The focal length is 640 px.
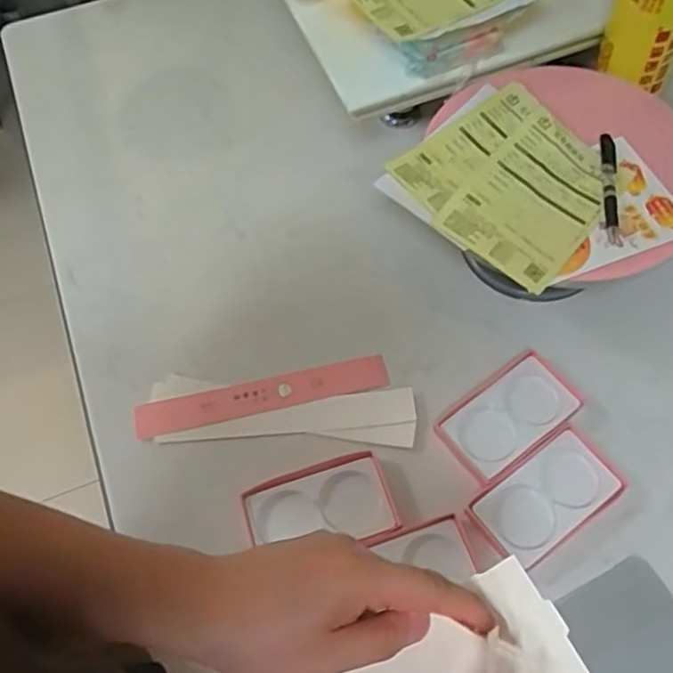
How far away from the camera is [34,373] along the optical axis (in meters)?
1.556

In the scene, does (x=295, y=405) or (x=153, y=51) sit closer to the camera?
(x=295, y=405)

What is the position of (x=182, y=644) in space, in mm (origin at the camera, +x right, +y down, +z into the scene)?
(-77, 153, 318)

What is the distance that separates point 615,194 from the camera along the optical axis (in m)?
0.640

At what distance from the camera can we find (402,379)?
0.717 m

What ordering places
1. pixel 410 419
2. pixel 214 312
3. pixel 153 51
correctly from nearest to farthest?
pixel 410 419 < pixel 214 312 < pixel 153 51

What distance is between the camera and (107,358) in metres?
0.737

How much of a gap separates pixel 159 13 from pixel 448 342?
0.730m

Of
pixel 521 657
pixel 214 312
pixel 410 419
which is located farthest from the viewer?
pixel 214 312

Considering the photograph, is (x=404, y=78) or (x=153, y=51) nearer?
(x=404, y=78)

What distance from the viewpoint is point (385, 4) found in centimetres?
66.4

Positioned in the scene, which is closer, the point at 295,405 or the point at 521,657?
the point at 521,657

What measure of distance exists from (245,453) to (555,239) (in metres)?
0.383

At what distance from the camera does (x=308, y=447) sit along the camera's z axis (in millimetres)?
683

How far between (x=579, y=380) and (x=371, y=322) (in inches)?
9.49

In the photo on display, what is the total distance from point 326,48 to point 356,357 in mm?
366

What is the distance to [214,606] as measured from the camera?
12.71 inches

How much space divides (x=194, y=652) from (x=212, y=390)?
413mm

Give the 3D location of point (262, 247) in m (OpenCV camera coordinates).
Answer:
(-0.093, -0.111, 0.802)

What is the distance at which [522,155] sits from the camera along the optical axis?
658mm

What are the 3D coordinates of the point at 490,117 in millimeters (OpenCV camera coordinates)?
(168, -240, 699)

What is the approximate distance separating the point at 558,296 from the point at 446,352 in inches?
6.05

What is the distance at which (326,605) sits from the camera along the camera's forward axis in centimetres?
31.9
